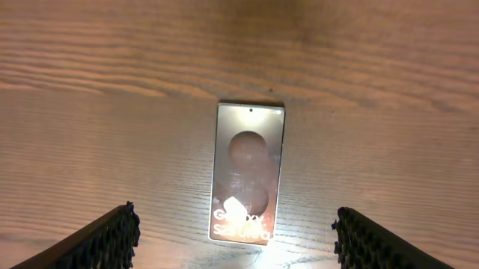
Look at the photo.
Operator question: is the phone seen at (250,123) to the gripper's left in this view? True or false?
False.

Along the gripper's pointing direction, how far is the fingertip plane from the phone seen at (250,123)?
About 18.2 cm.

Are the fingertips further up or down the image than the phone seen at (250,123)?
Down.

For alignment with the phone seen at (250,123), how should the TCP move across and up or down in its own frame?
Right by 1.1 cm, down by 3.8 cm.

